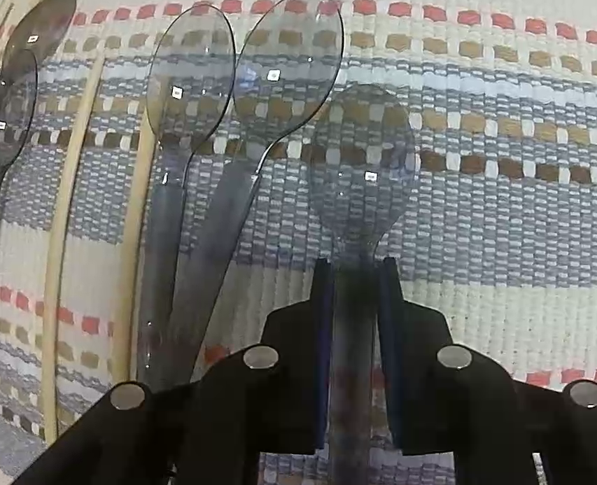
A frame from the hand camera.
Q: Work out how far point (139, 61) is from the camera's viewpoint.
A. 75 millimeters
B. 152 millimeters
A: B
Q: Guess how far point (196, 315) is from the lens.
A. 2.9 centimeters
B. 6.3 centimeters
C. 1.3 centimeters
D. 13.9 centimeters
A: D
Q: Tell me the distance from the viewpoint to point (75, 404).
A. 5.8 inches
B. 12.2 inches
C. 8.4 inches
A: A
